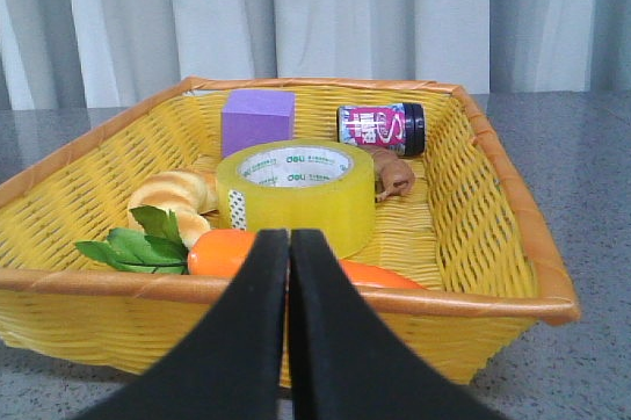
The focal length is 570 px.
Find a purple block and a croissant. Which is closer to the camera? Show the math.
Purple block: pixel (259, 120), depth ≈ 48.2 cm
Croissant: pixel (172, 196), depth ≈ 38.0 cm
Compare the depths: 38.0 < 48.2
Answer: croissant
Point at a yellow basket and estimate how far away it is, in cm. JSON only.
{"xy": [26, 187], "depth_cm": 33.3}
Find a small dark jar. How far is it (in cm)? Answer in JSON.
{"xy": [382, 128], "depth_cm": 51.1}
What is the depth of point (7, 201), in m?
0.316
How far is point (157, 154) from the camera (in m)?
0.480
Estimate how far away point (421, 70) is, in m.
0.745
